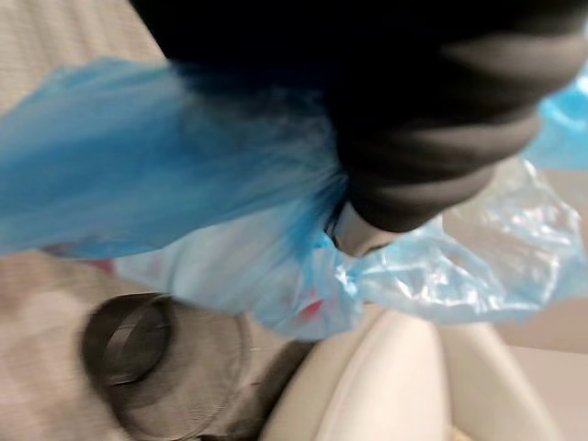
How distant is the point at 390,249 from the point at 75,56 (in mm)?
716

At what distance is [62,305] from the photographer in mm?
479

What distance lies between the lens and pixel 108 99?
7.0 centimetres

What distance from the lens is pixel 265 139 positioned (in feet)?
0.26

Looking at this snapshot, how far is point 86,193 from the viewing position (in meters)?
0.09

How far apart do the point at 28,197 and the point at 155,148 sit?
3.9 centimetres

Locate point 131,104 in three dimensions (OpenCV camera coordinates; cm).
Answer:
(-4.4, -3.2, 7.1)

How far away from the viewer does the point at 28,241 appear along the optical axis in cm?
8.8

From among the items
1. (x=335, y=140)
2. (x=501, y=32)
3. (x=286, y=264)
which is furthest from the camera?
(x=286, y=264)

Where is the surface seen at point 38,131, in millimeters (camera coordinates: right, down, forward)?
(-92, -34, 95)

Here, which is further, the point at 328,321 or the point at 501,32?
the point at 328,321

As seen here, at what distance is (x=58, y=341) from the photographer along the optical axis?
0.47 m

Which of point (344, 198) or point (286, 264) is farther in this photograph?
point (286, 264)

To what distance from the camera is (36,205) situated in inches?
3.23

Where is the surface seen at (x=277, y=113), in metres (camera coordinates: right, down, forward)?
(-0.007, -0.031, 0.074)

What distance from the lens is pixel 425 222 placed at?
0.06 m

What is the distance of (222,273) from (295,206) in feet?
0.15

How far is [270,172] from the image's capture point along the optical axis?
0.09m

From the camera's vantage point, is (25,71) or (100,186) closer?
(100,186)

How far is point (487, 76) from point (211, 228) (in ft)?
0.30

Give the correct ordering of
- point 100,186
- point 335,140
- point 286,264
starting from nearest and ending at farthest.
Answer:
point 335,140 → point 100,186 → point 286,264

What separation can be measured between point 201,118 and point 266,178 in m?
0.03

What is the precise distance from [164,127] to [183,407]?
0.71m
